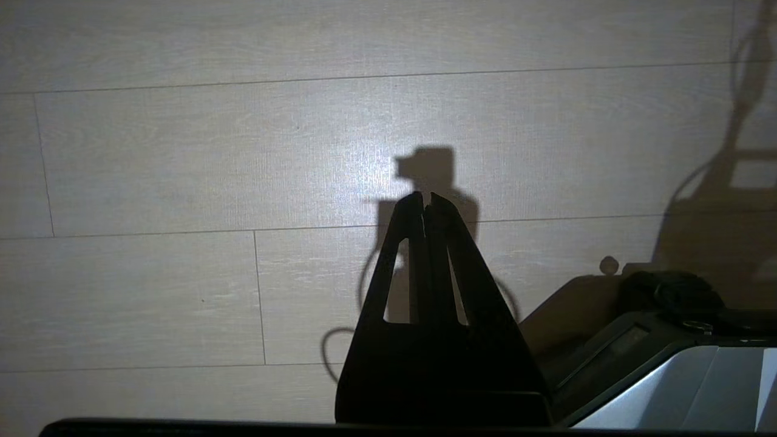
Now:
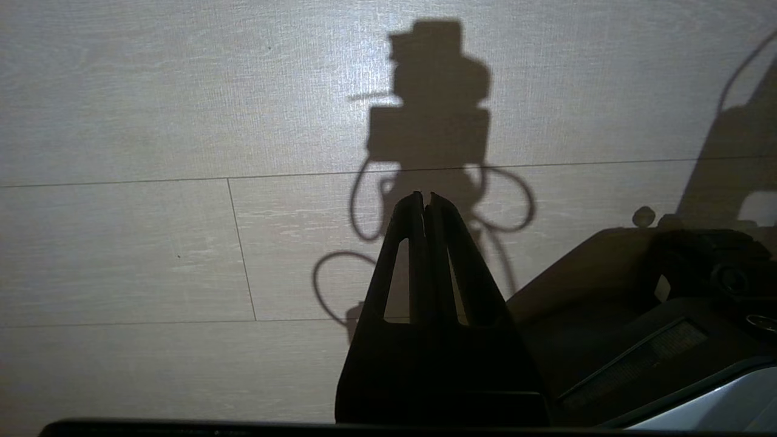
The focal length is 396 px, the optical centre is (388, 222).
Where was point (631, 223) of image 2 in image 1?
[599, 271]
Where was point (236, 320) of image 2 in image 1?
[247, 364]
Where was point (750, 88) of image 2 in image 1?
[674, 159]
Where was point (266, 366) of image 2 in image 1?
[270, 414]
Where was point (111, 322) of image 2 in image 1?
[129, 366]
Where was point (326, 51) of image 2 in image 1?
[342, 130]
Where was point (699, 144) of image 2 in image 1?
[644, 203]
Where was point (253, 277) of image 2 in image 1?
[267, 321]
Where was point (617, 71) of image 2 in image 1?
[569, 146]
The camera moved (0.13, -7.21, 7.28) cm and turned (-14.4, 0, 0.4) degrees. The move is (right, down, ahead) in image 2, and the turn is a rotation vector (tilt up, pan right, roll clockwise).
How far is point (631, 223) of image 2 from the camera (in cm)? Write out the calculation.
Match in image 1: (599, 271)
Lens distortion: small
Corrected for the turn = (599, 271) rotated by (14.4, 0, -0.4) degrees = (599, 169)
Parallax in y = 169 - 223 = -54 px
Pixels from centre = 169 - 222 = -53 px
Depth = (focal length × move down - pixels from centre × move ahead) / parallax = (396 × (-7.21) - (-53) × 7.28) / (-54) = (-2855.16 - (-385.84)) / (-54) = -2469.32 / (-54) = 45.7 cm
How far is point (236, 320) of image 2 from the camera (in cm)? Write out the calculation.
Match in image 1: (247, 364)
Lens distortion: small
Corrected for the turn = (247, 364) rotated by (14.4, 0, -0.4) degrees = (255, 260)
Parallax in y = 260 - 320 = -60 px
Pixels from centre = 260 - 222 = 38 px
Depth = (focal length × move down - pixels from centre × move ahead) / parallax = (396 × (-7.21) - 38 × 7.28) / (-60) = (-2855.16 - 276.64) / (-60) = -3131.8 / (-60) = 52.2 cm
